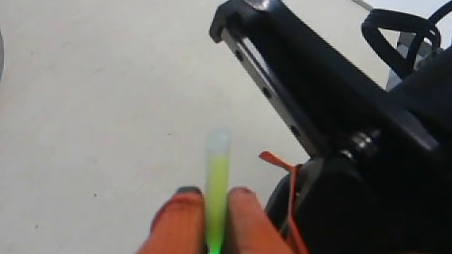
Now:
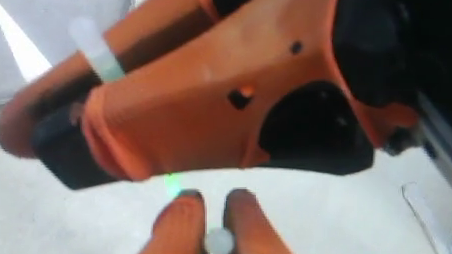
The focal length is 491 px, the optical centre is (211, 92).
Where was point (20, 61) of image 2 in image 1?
out of view
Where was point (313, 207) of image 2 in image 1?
out of view
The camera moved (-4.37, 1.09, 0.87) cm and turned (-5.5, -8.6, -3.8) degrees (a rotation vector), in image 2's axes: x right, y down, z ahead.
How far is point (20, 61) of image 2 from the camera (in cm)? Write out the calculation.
Same point in image 1: out of view, so can't triangulate
Estimated depth ≈ 38.6 cm
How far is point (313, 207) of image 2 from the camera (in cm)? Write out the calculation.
Same point in image 1: out of view, so can't triangulate
Estimated depth ≈ 39.7 cm
